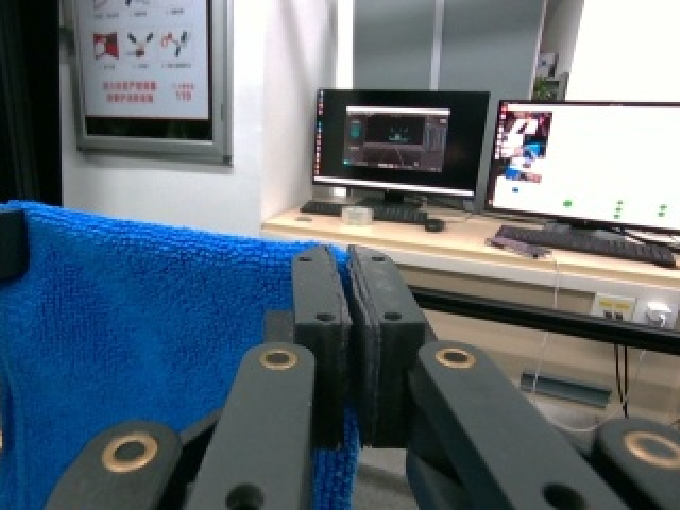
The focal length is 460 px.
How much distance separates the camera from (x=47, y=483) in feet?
0.578

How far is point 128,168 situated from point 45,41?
44.7 cm

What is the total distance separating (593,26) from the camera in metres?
3.062

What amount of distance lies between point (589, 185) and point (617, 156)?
105 mm

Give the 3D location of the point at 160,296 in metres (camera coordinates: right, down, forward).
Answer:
(-0.058, 0.013, 0.145)

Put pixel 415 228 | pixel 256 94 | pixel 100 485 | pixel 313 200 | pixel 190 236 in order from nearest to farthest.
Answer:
pixel 100 485 < pixel 190 236 < pixel 256 94 < pixel 415 228 < pixel 313 200

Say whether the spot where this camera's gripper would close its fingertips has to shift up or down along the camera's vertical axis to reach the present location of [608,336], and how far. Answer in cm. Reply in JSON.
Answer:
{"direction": "down", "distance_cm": 14.5}

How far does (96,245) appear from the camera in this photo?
14.8 centimetres

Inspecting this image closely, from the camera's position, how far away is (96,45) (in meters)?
1.445

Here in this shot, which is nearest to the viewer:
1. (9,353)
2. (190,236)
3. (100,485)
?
(100,485)

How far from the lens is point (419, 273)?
4.284ft

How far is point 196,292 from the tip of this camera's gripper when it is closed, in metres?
0.049

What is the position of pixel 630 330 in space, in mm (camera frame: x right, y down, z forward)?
(530, 139, 897)

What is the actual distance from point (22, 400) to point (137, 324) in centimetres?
6.6

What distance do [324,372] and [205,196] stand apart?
148.3cm

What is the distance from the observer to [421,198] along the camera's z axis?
1.776 metres

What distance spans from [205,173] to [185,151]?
0.295 ft

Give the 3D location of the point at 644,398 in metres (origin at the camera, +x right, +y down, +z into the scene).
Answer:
(0.753, 0.357, 1.214)

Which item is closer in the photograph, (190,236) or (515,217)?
(190,236)

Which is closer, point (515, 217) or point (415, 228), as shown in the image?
point (415, 228)

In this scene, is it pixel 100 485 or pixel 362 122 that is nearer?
pixel 100 485

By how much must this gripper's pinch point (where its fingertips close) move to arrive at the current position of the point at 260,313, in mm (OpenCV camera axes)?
(-21, 8, 16)

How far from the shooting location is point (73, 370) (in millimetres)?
160

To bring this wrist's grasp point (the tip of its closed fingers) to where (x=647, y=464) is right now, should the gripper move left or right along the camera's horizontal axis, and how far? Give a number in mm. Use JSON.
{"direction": "right", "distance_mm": 33}

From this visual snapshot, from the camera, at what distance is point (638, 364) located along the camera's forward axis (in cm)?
119.6

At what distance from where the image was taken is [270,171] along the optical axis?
1454mm

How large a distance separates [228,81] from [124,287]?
4.379 ft
